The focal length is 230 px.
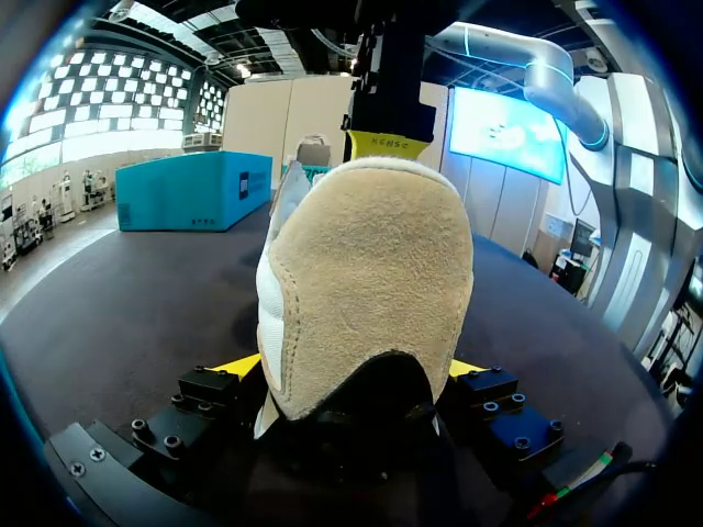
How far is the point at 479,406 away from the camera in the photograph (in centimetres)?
6.1

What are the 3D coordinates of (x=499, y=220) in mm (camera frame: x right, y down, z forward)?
(1665, -545, 2162)

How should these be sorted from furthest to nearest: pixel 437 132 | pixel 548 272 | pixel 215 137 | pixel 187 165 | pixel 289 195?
pixel 215 137 → pixel 548 272 → pixel 437 132 → pixel 187 165 → pixel 289 195

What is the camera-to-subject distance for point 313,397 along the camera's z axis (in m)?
0.062

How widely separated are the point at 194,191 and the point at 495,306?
0.480 m

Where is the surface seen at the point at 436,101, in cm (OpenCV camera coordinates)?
(82.6, -159.3, 167.3)

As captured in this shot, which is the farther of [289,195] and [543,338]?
[543,338]

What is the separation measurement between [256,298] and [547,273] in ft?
10.122

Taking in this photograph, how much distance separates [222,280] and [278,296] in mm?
197

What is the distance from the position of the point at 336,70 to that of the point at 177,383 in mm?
5366

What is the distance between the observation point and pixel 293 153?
84.44 inches

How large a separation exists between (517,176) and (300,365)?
2.843 meters

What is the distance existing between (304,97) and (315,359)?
8.501ft

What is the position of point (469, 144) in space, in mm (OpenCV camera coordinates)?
(1010, -1051, 1564)

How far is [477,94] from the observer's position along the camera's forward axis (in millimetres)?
1341

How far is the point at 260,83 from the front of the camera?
1.821 metres

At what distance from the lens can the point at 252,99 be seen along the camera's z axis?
6.247 ft

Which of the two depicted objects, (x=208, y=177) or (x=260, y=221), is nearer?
(x=208, y=177)

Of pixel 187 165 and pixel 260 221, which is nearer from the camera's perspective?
pixel 187 165

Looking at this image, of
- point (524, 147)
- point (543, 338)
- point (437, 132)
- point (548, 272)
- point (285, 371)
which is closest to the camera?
point (285, 371)

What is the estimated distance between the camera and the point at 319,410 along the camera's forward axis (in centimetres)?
6.1

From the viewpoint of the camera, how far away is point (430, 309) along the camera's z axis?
0.196 ft

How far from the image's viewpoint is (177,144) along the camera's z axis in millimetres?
3313
